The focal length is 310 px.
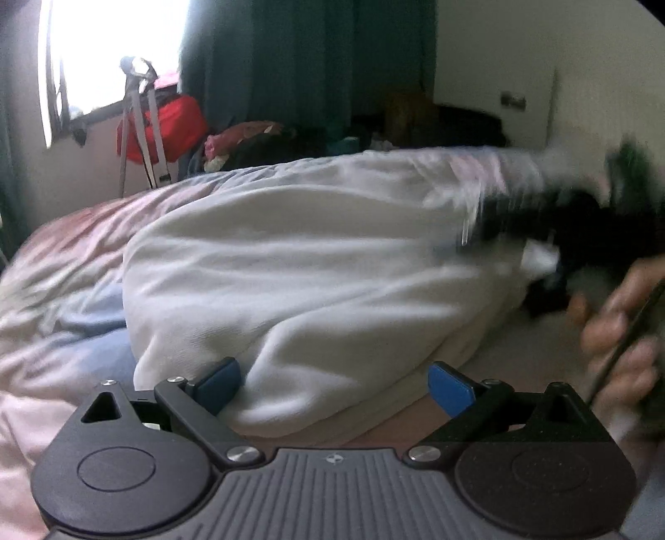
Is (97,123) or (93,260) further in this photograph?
(97,123)

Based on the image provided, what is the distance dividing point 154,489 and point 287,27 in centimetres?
176.1

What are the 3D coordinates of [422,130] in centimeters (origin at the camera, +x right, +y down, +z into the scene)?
(47.8, -87.0, 151.2)

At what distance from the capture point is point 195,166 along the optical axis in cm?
125.3

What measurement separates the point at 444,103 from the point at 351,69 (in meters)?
0.740

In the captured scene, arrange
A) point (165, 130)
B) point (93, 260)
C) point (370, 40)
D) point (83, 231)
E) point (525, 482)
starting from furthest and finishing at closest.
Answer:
point (370, 40)
point (165, 130)
point (83, 231)
point (93, 260)
point (525, 482)

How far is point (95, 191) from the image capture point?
121.0 centimetres

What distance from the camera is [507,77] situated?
1231 mm

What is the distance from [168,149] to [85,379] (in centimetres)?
118.4

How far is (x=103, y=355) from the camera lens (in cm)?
19.3

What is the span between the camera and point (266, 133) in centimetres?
106.0

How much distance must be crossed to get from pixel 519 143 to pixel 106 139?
2215mm

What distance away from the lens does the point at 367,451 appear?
0.061 meters

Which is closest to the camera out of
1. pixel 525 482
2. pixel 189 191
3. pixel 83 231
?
pixel 525 482

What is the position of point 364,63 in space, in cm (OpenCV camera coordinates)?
(15.9, -127.6, 141.8)

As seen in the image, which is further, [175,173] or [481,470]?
[175,173]

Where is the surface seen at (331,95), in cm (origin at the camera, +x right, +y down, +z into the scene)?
(-3.2, -105.5, 146.2)

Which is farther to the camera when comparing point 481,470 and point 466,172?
point 466,172

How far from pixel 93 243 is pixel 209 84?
48.47 inches

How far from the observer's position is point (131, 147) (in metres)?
0.946

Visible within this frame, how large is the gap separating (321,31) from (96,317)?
5.612 feet

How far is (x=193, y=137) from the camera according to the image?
1074 millimetres

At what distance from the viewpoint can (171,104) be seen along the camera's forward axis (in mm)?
953
